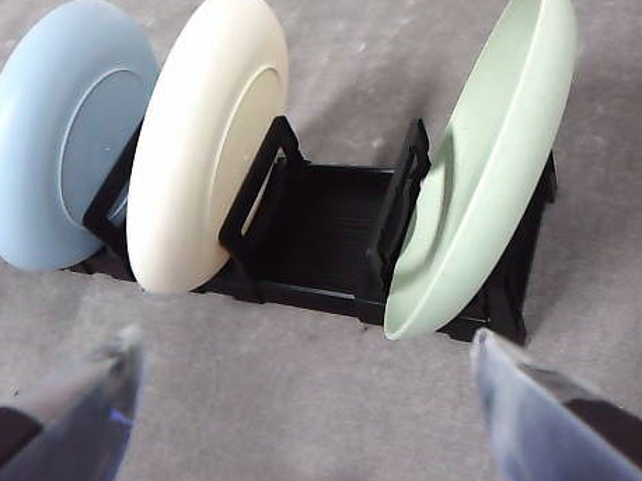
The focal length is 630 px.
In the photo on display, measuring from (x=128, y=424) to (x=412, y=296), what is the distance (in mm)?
263

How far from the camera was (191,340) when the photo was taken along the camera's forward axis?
1.487 feet

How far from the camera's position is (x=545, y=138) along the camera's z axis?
25.1 centimetres

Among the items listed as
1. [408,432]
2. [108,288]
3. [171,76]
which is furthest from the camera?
[108,288]

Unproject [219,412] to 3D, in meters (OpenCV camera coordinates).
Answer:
(-0.066, 0.112, 0.412)

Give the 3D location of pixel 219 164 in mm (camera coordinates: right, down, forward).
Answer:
(-57, -42, 351)

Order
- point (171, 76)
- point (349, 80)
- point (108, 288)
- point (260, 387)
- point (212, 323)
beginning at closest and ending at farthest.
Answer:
point (171, 76) < point (260, 387) < point (212, 323) < point (108, 288) < point (349, 80)

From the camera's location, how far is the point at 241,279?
17.10 inches

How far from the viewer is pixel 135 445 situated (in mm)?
419

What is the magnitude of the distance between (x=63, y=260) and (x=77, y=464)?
1.262 ft

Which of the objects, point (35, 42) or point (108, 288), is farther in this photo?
point (108, 288)

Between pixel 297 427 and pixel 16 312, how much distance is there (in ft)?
0.95

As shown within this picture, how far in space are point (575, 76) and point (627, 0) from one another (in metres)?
0.08

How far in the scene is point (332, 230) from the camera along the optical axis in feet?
1.51

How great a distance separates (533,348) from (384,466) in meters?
0.11

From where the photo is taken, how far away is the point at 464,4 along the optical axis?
55.2cm

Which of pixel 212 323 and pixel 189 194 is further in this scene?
pixel 212 323

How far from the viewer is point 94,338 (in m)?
0.49

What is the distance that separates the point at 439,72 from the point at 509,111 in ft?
0.97

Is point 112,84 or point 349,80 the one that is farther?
point 349,80

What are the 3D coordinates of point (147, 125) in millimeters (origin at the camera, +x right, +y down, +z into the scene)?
(-85, -56, 307)

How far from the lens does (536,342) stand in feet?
1.20

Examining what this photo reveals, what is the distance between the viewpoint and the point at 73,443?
0.10 metres
